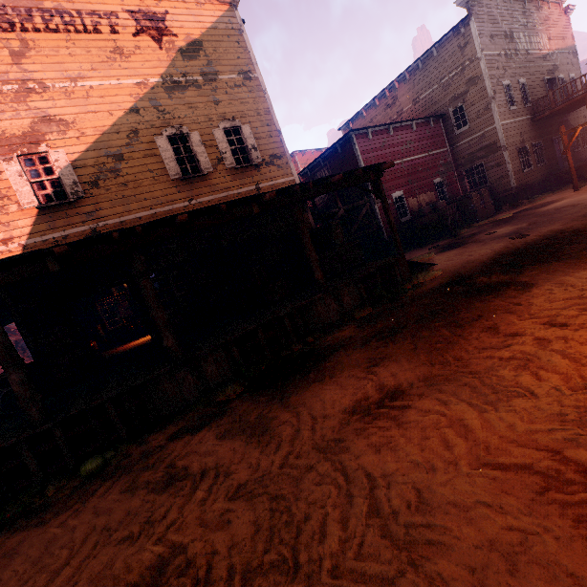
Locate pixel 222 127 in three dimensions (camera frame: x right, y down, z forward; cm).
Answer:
(-253, -592, 1106)

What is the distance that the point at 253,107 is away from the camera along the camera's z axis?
38.5 ft

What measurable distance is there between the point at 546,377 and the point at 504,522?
1911 mm

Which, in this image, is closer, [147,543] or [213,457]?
[147,543]

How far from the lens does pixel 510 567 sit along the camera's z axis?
183 centimetres

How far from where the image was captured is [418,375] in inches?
169

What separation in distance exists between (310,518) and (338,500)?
30 centimetres

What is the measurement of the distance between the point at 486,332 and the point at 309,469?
3492mm

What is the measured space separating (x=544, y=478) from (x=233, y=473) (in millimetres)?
3069

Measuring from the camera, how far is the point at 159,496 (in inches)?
149

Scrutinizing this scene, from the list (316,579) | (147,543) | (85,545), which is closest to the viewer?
(316,579)

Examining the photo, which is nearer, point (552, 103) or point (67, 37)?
point (67, 37)

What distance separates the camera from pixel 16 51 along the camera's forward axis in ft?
28.0

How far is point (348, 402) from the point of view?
4.24 m

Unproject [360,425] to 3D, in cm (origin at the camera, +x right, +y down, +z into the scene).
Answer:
(82, 161, 367)

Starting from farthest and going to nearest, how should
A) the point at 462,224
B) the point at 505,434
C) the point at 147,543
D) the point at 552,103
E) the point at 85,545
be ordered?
the point at 552,103, the point at 462,224, the point at 85,545, the point at 147,543, the point at 505,434

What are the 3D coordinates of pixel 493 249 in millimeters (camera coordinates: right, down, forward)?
(6718, -1481, 10197)

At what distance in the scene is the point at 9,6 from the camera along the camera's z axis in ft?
28.0

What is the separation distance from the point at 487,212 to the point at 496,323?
16759mm

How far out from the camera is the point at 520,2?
20126mm

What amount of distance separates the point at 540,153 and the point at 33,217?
2743 cm

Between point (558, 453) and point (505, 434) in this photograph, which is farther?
point (505, 434)

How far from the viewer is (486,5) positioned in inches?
714
